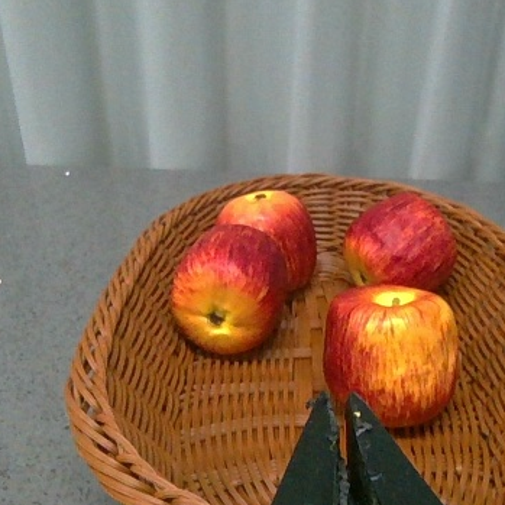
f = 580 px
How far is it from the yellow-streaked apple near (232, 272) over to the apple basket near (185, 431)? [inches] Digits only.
3
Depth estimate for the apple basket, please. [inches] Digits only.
11
